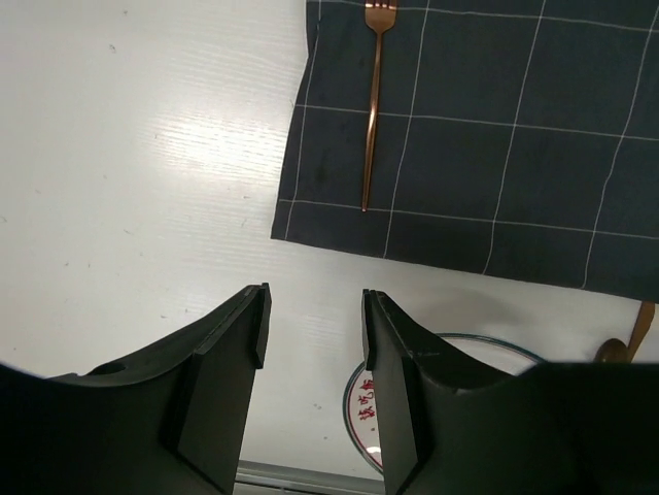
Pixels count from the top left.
(1) How much do the fingers need to go left or right to get in line with the patterned plate at <501, 355>? [inches] No need to be exact. Just the number. Positive means right.
Solution: 7
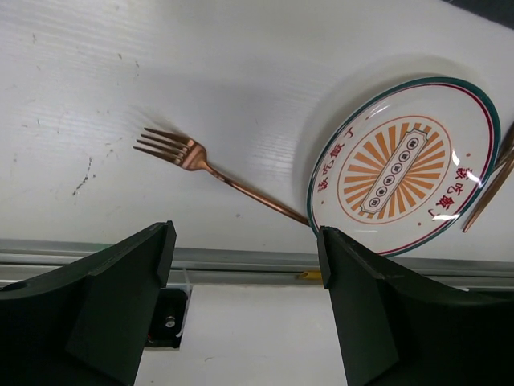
(2) How much do the fingers need to go left or right to get in line with the patterned plate at <407, 162>? [inches] No need to be exact. Just the number. Count right as positive.
Solution: 6
